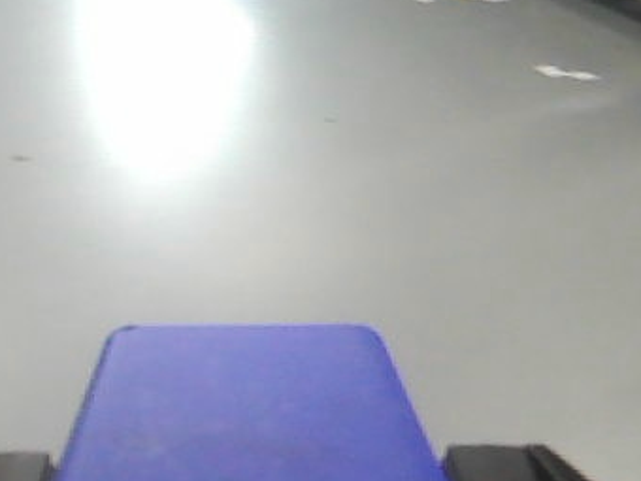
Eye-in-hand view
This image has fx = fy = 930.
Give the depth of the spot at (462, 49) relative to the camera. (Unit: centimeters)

I'd say 261.2cm.

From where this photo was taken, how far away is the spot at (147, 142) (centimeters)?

201.3cm, roughly.

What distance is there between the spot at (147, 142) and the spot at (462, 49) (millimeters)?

The distance is about 1017mm.

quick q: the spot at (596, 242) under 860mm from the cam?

No

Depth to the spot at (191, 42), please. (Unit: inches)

About 100.3in.

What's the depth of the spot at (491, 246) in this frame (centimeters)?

About 191.1cm.

